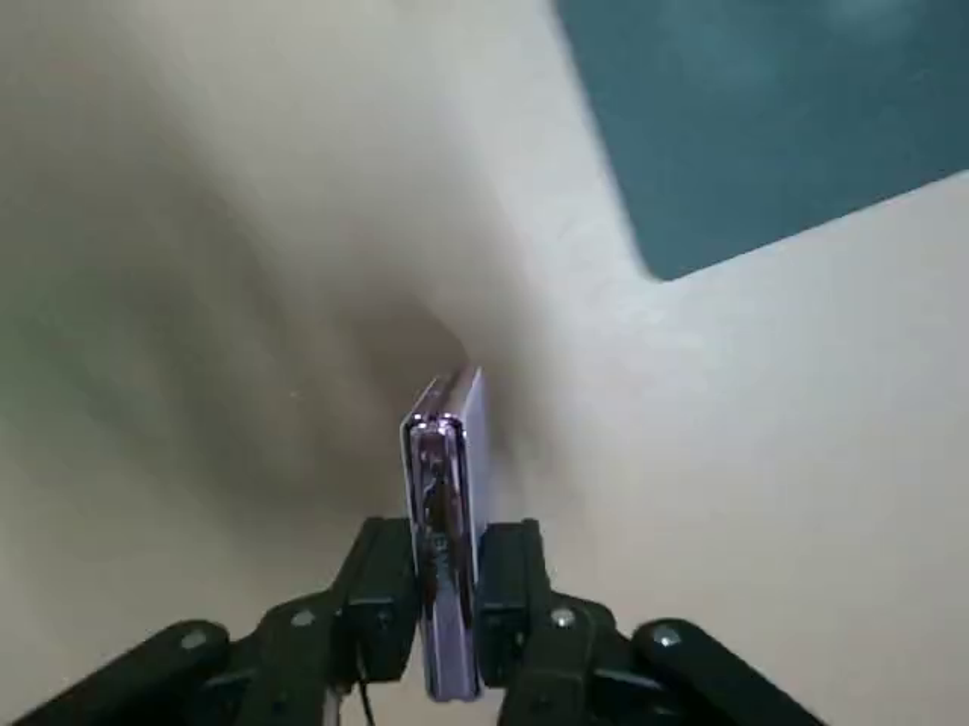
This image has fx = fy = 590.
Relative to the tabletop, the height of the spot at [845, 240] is 0.0 centimetres.
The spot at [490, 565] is 12.2 centimetres above the tabletop.
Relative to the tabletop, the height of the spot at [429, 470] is 12.3 centimetres.
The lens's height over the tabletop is 23.8 centimetres.
